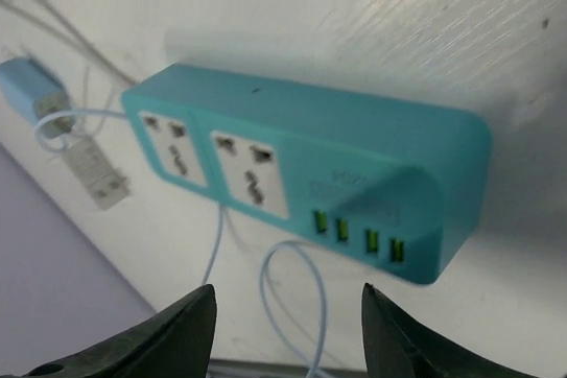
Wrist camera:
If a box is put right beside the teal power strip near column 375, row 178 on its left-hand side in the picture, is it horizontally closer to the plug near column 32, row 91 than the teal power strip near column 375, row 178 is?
yes
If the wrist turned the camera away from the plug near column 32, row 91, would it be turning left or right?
right
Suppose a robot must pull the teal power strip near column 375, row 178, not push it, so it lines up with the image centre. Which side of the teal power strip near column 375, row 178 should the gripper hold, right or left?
left
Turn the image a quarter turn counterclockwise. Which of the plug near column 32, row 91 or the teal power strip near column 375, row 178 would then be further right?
the teal power strip
